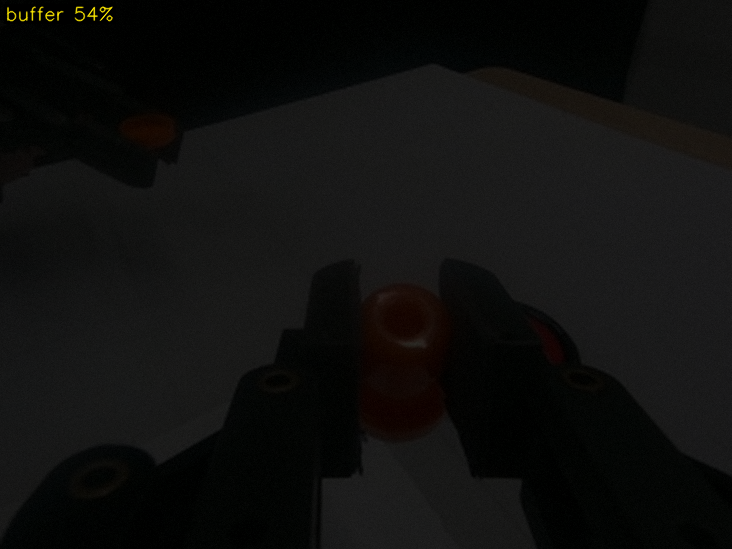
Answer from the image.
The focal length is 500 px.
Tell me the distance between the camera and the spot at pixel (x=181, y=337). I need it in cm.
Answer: 26.2 centimetres
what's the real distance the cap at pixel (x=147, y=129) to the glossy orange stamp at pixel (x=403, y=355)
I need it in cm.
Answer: 21.9 centimetres
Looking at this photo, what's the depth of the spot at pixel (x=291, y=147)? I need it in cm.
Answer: 43.5 centimetres
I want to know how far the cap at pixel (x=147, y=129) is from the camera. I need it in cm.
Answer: 25.1 centimetres
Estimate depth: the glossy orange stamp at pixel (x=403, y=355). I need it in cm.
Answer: 8.9 centimetres
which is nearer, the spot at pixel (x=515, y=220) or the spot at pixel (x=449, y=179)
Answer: the spot at pixel (x=515, y=220)
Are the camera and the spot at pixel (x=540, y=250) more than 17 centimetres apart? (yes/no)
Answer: yes
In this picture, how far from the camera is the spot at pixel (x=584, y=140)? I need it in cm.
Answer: 40.6 centimetres
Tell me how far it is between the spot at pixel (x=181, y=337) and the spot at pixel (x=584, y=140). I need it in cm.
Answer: 34.2 centimetres
